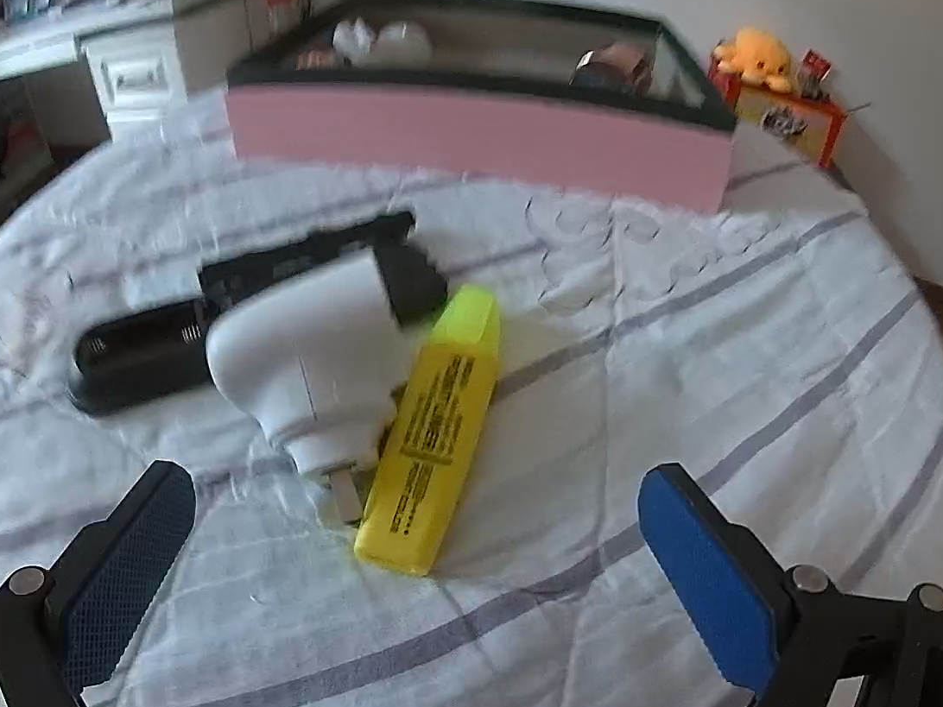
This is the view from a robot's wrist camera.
[request] Looking at the yellow highlighter at (425, 463), how wide is it, in meters? Digits only.
[reply] 0.024
[request] In this picture, how far from the camera is the long pink box at (569, 144), in meters? Digits only.
[reply] 0.249
[request] I'd like the distance from the camera to the yellow highlighter at (425, 463). (in meters) Digits only.
[reply] 0.142
